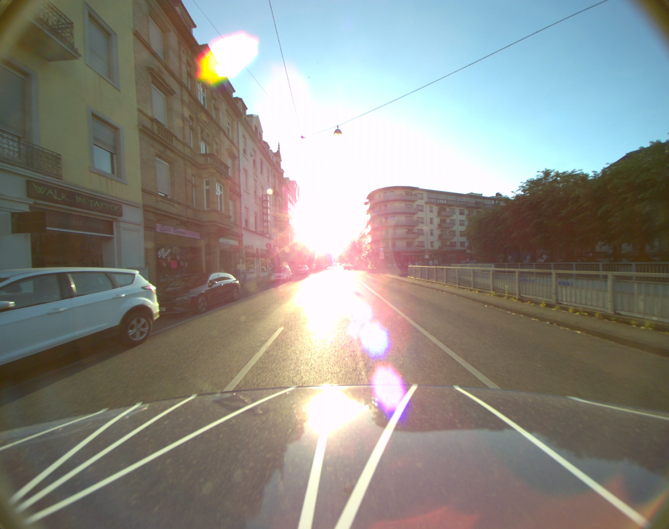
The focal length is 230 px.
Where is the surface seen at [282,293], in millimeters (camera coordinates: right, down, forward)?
(-3222, 1576, 14252)

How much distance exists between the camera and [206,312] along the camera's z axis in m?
8.96

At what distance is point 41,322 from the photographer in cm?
342

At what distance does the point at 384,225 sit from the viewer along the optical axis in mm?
52321

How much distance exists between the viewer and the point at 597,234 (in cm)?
1576

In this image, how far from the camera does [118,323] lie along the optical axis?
4527 mm

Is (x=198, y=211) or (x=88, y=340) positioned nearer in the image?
(x=88, y=340)

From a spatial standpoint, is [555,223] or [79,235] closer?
[79,235]

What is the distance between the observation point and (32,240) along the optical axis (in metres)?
7.34

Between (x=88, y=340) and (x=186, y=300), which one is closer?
(x=88, y=340)

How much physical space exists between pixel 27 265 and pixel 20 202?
72.7 inches

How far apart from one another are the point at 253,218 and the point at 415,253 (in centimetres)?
3839

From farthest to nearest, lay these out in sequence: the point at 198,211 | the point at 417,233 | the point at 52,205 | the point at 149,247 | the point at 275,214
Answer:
the point at 417,233 → the point at 275,214 → the point at 198,211 → the point at 149,247 → the point at 52,205

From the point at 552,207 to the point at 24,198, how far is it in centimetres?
2821

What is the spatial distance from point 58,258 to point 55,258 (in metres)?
0.13

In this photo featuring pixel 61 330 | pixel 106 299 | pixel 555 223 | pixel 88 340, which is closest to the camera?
pixel 61 330

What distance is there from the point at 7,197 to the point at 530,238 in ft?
96.2

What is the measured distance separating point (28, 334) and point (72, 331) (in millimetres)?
539

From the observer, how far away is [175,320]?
785 cm

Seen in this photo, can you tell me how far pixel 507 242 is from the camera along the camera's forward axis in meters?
21.6

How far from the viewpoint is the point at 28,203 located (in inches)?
278

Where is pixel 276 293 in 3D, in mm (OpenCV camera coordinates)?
(-3604, 1593, 14246)

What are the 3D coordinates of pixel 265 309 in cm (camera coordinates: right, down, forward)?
(-268, 163, 897)
